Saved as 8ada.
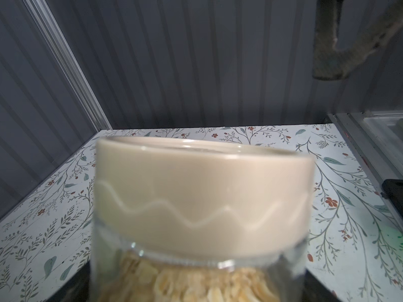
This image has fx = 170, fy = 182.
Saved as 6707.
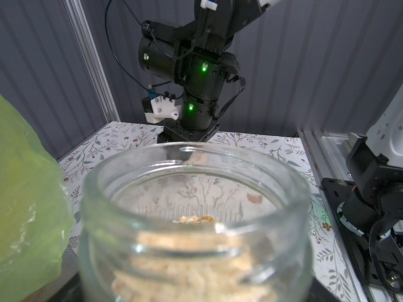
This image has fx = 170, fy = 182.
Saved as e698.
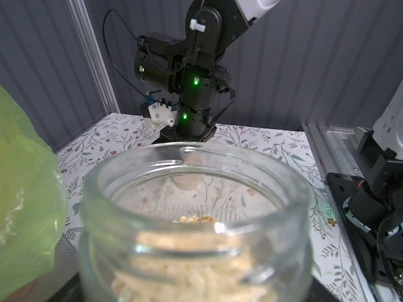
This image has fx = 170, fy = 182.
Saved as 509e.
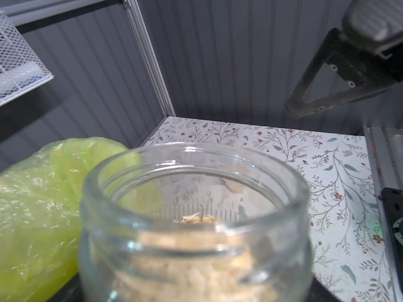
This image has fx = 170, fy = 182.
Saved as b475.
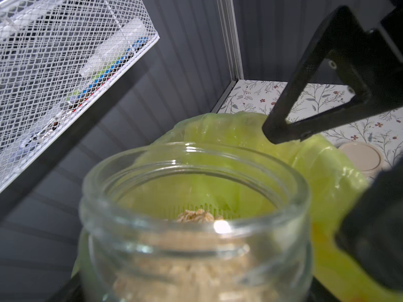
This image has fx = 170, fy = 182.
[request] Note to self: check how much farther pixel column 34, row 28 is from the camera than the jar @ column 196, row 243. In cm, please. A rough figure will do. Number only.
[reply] 17
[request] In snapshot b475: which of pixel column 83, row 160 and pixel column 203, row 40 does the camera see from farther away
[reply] pixel column 203, row 40
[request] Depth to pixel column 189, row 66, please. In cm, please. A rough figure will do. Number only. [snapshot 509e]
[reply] 64
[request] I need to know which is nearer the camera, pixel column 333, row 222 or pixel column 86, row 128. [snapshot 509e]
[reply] pixel column 333, row 222
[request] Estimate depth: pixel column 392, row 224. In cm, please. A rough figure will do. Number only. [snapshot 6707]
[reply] 27
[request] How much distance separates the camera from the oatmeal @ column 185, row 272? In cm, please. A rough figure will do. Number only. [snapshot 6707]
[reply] 5
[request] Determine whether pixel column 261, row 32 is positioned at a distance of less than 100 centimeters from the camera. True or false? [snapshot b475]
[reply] true
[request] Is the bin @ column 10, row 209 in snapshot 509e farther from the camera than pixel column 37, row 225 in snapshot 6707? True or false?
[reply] true
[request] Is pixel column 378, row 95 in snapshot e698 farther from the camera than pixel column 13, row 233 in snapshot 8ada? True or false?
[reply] true
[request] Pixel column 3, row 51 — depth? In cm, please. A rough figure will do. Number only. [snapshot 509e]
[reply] 27
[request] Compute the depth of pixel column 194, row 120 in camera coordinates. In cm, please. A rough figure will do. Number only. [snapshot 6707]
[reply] 27
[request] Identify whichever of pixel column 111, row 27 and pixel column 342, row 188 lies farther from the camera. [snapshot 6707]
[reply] pixel column 111, row 27
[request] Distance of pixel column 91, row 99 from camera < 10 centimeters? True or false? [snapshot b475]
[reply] false
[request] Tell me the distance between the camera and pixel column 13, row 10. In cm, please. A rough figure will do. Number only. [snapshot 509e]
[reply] 33
